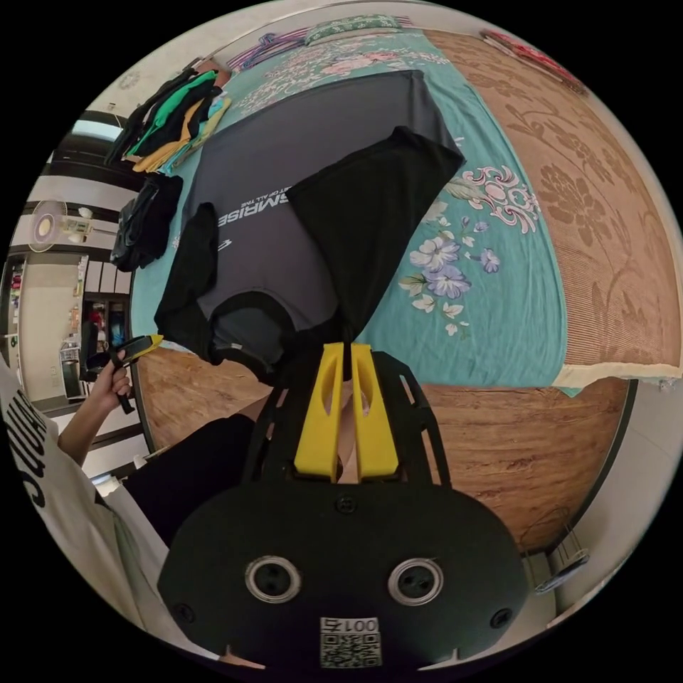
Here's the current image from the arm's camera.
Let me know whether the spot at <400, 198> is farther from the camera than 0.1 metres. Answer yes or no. Yes
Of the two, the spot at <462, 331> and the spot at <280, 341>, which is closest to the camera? The spot at <462, 331>
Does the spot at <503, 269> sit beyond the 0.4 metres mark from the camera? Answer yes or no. No
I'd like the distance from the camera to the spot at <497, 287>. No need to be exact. 0.23 metres
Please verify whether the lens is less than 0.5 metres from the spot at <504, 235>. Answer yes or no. Yes
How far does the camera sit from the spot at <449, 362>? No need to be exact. 0.26 metres
